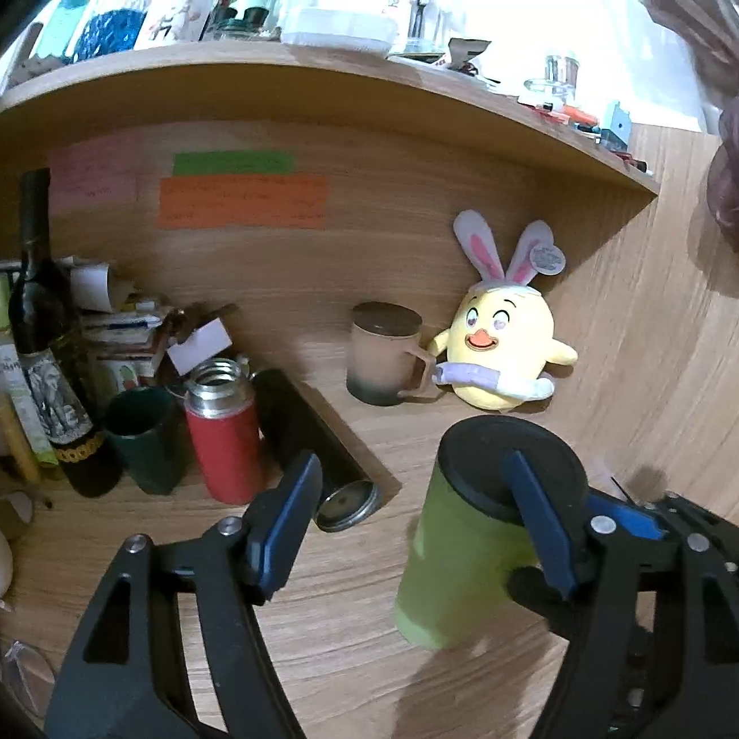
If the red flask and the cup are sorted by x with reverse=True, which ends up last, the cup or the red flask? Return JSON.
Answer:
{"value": "the red flask"}
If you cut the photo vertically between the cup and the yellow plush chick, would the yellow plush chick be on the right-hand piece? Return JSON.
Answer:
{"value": "yes"}
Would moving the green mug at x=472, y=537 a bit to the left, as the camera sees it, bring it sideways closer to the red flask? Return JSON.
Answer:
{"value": "yes"}
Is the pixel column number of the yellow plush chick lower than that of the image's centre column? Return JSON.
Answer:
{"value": "no"}
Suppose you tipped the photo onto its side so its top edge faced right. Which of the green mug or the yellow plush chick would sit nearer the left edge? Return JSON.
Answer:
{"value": "the green mug"}
